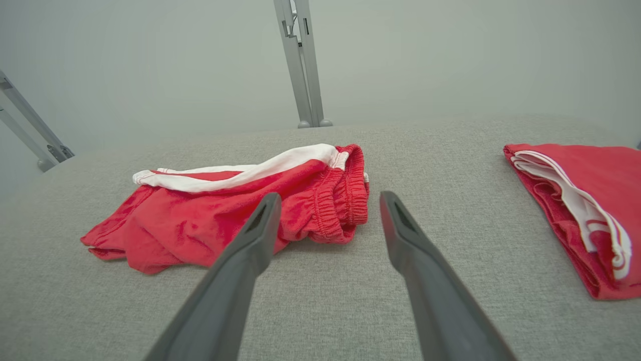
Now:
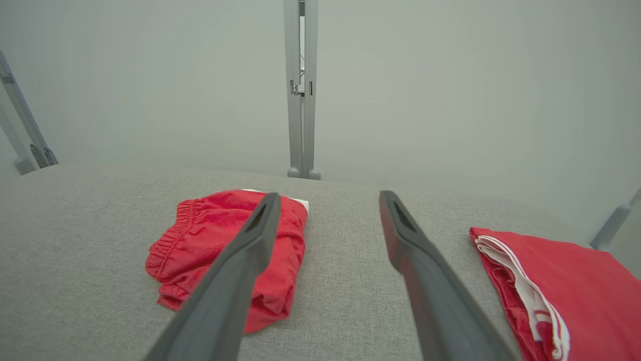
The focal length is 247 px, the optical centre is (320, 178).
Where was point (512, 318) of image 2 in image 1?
[560, 232]
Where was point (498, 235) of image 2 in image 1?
[537, 148]
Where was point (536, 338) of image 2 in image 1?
[589, 249]
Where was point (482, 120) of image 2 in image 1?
[506, 29]
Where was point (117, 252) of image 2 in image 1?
hidden
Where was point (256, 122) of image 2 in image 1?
[256, 78]
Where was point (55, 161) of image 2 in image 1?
[72, 155]
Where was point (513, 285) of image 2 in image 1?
[559, 198]
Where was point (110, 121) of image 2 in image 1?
[113, 106]
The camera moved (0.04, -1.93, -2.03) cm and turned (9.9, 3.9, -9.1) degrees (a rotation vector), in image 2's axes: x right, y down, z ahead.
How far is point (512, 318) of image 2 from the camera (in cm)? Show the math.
Same point in image 1: (560, 232)
Lens distortion: too large to triangulate
Estimated depth ≈ 23.2 cm
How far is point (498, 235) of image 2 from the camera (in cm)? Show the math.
Same point in image 1: (537, 148)
Lens distortion: too large to triangulate
Estimated depth ≈ 30.3 cm
